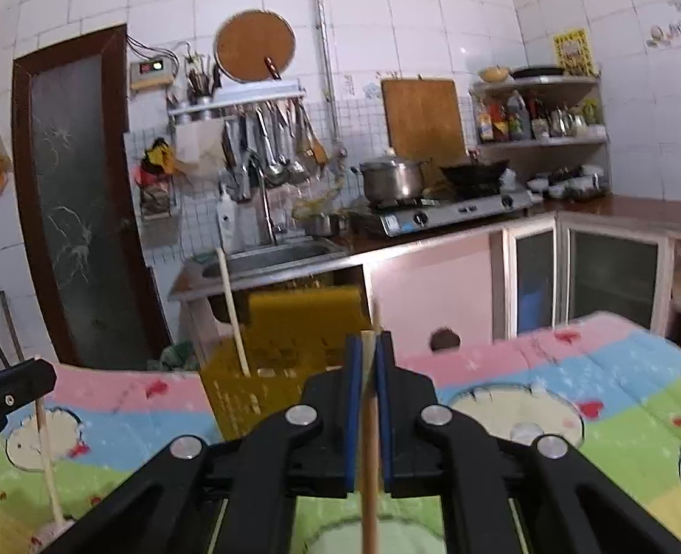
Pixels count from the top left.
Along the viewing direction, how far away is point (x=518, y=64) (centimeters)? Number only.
188.2
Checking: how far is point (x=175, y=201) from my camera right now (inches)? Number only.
59.1
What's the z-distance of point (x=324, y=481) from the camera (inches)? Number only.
2.6
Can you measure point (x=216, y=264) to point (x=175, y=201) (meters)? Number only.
0.404
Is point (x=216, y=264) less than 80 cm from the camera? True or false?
false
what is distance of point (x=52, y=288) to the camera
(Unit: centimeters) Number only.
142.3
